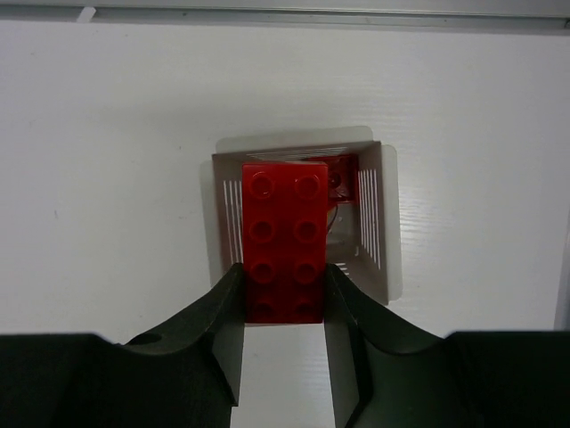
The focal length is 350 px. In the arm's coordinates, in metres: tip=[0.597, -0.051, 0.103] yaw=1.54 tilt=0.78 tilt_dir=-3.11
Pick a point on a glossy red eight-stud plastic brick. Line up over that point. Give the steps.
Glossy red eight-stud plastic brick: pixel (285, 223)
Where the gripper would land: (284, 269)
Gap right in the image ≈ 0.001 m
Gap up in the image ≈ 0.021 m
Image right, in the arm's axes = (cos(yaw), sin(yaw)) = (cos(1.54), sin(1.54)) = (0.031, 1.000)
Image up, in the arm's axes = (-sin(yaw), cos(yaw)) = (-1.000, 0.031)
Move = gap right × image right + gap up × image up = 0.001 × (0.031, 1.000) + 0.021 × (-1.000, 0.031) = (-0.021, 0.002) m
Goal = tip + move = (0.597, -0.051) + (-0.021, 0.002) = (0.576, -0.049) m
Length of the move = √((-0.021)² + 0.002²) = 0.021 m
Lined up already (within 0.02 m)? 0.021 ≥ 0.02, so no
